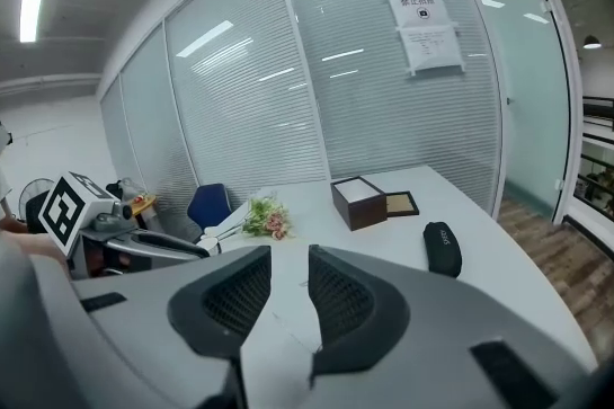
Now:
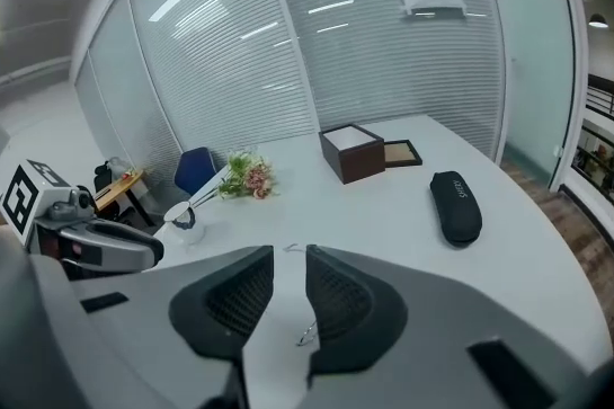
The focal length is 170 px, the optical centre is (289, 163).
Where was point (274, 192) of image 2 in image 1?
[290, 234]
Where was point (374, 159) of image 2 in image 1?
[377, 211]
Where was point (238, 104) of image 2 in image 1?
[256, 145]
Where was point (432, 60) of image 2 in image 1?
[433, 113]
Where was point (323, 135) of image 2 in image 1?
[334, 186]
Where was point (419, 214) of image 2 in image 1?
[413, 258]
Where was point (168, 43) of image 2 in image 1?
[194, 78]
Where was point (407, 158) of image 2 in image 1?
[406, 208]
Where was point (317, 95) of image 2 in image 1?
[328, 144]
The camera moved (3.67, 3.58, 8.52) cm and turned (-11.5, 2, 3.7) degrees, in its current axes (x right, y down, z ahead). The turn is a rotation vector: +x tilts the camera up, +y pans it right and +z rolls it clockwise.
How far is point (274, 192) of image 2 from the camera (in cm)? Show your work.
In image 1: (290, 234)
Lens distortion: small
Corrected for the turn = (290, 234) rotated by (11.5, -2, -3.7) degrees = (287, 197)
Parallax in x = 287 - 274 = 13 px
Pixels from centre = 287 - 289 = -2 px
Depth = (focal length * move right - pixels from centre * move ahead) / parallax = (170 * 3.67 - (-2) * 8.52) / 13 = (623.9 - (-17.04)) / 13 = 640.94 / 13 = 49.3 cm
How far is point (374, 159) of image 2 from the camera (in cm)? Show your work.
In image 1: (377, 211)
Lens distortion: too large to triangulate
Depth by eye ≈ 41.1 cm
